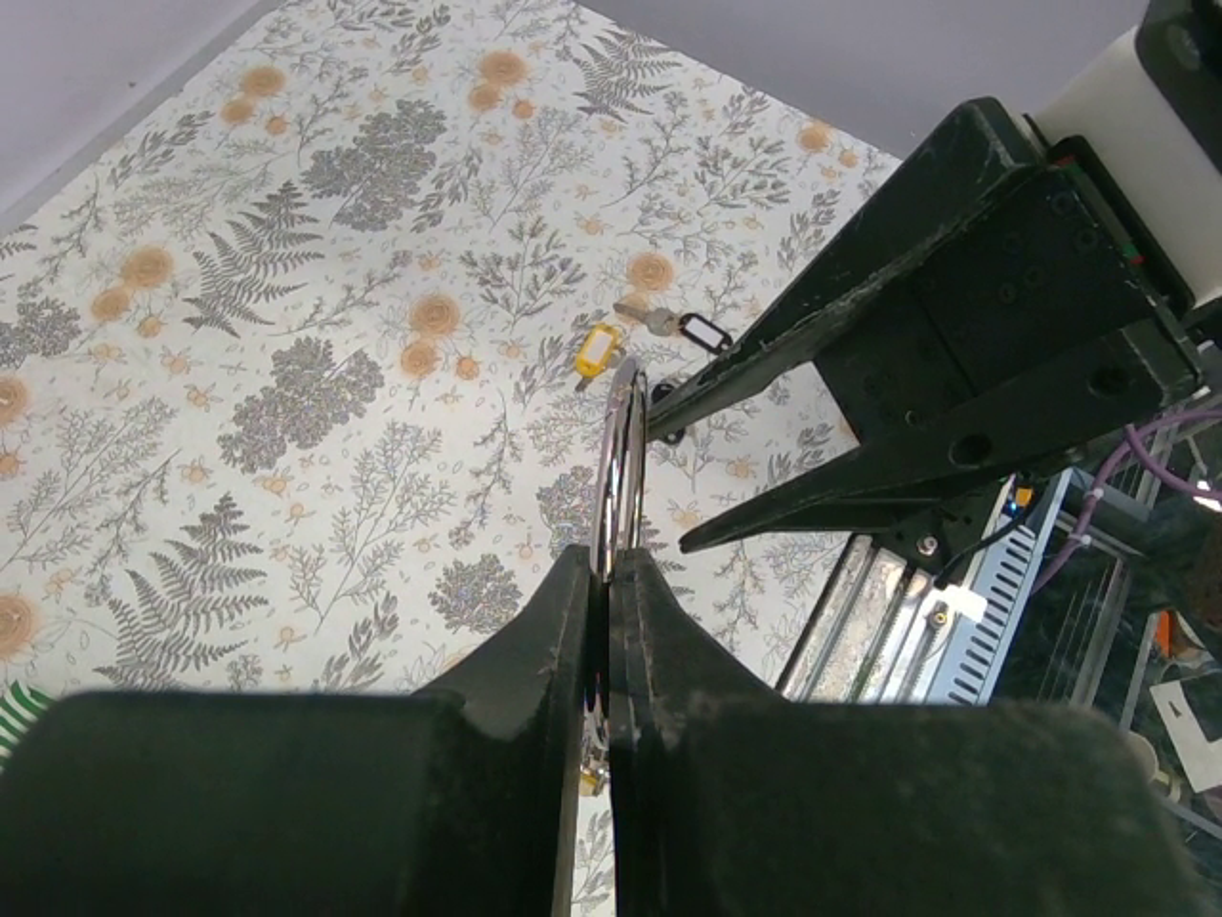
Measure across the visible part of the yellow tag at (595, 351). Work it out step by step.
Real size ≈ 4.7 cm
Endpoints: (583, 376), (609, 327)
Size in the image = √((609 - 583)² + (376 - 327)²) = 55 px
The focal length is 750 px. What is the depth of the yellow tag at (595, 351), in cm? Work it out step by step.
Distance = focal length · real size / size in the image = 750 · 4.7 / 55 = 64.1 cm
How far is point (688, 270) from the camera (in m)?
0.631
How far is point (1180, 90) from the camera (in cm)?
14.8
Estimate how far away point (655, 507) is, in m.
0.551
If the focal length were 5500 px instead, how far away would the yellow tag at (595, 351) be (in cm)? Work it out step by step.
Distance = focal length · real size / size in the image = 5500 · 4.7 / 55 = 470.0 cm
